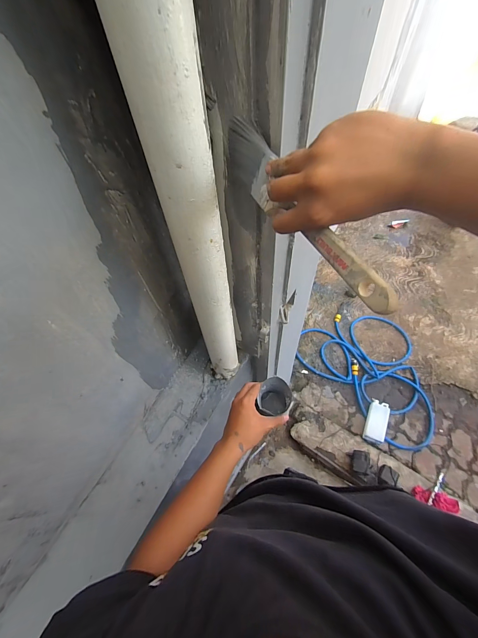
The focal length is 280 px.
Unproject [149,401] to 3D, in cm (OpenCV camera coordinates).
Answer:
(-23.3, 21.4, 72.6)

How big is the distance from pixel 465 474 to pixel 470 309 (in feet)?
3.49

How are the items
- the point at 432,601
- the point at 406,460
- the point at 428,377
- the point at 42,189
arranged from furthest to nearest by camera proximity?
1. the point at 428,377
2. the point at 406,460
3. the point at 42,189
4. the point at 432,601

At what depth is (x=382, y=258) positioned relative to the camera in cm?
216.7

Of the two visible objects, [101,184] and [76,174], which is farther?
[101,184]

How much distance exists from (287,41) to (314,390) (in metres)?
1.59

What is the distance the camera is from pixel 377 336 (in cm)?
180.6

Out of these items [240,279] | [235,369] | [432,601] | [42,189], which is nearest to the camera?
[432,601]

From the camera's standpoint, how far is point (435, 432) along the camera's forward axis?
1.47 m

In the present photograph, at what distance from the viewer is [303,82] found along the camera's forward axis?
11.74 inches

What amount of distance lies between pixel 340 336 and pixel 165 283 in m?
1.48

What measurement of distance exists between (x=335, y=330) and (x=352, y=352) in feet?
0.60

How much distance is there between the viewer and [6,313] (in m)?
0.33

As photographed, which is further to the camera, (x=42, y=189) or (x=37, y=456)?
(x=37, y=456)

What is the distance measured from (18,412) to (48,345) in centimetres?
10.4

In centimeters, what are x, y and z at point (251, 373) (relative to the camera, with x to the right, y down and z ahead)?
(4.2, 19.1, 97.8)

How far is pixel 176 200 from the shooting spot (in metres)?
0.34

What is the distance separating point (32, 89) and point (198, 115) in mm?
164

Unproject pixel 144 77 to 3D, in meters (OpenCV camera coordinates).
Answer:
(-0.080, -0.205, 0.236)

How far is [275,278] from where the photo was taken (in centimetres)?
52.9

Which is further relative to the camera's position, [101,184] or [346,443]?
[346,443]

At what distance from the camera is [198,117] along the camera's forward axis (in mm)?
275

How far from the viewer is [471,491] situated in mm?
1319
